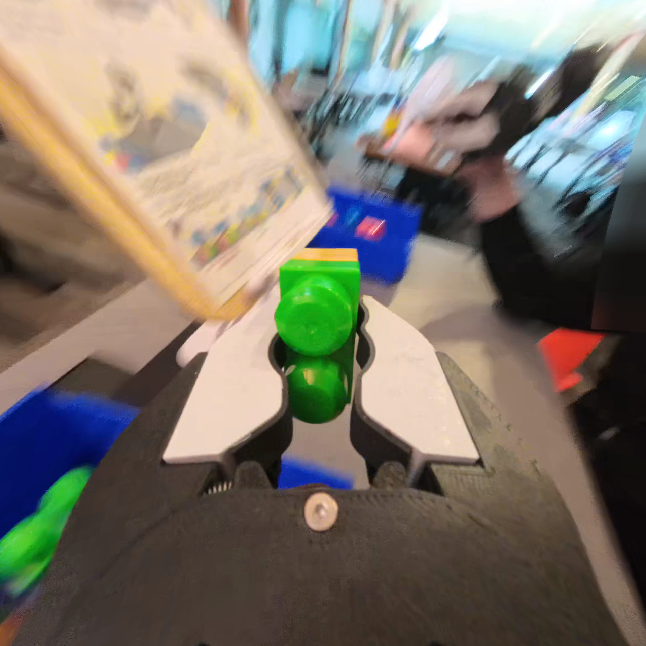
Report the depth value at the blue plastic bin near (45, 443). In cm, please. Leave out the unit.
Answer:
24.3
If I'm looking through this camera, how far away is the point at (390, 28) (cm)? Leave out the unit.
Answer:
417.6
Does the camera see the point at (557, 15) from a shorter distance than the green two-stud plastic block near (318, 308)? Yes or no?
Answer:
No.
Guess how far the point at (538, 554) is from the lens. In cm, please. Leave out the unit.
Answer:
4.7
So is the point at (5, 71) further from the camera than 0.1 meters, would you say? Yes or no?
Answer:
Yes.
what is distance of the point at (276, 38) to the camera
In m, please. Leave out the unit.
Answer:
4.423
